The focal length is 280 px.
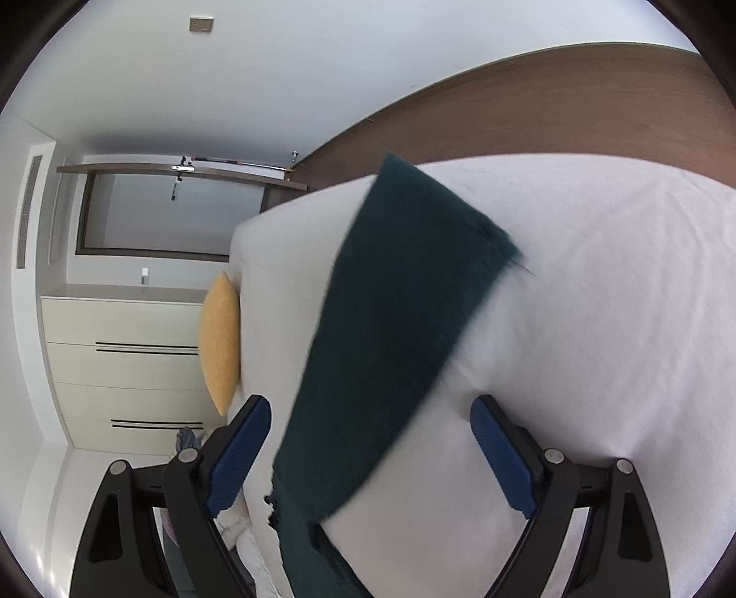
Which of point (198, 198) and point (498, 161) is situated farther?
point (198, 198)

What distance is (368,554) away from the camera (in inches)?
7.30

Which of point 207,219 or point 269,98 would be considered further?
point 207,219

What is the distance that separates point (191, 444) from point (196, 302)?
47.35 inches

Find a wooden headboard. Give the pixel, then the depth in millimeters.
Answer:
(552,106), 643 millimeters

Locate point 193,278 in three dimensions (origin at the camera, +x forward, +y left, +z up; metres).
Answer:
(2.506, 1.795, 0.380)

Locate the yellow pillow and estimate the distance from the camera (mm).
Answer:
(221, 341), 735 mm

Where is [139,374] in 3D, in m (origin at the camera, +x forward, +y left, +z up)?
(1.802, 1.965, -0.511)

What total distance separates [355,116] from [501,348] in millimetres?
2033

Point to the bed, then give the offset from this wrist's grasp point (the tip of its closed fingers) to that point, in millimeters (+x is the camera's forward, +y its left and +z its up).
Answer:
(597, 322), offset (-53, -80, 34)

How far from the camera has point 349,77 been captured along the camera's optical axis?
1196 millimetres

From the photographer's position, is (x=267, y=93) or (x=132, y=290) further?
(x=132, y=290)

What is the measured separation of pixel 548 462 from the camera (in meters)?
0.069

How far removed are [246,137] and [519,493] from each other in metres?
2.626

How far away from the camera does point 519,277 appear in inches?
4.16

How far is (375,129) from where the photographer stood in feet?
5.317

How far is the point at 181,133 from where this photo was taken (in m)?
1.656

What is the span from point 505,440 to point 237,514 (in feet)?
5.052

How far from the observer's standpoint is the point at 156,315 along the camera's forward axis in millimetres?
1853

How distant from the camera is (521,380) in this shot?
0.104 metres
